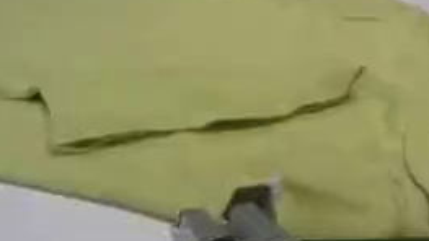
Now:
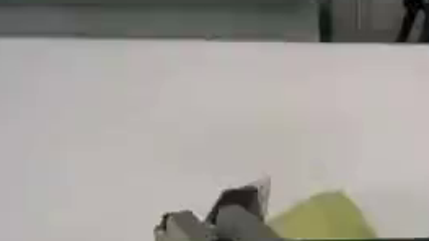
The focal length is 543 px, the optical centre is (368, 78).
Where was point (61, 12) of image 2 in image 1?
out of view
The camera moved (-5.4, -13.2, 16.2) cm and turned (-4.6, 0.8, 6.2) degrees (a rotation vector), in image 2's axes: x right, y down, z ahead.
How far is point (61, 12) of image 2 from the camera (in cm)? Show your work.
In image 1: out of view, so can't triangulate
Estimated depth ≈ 125.2 cm
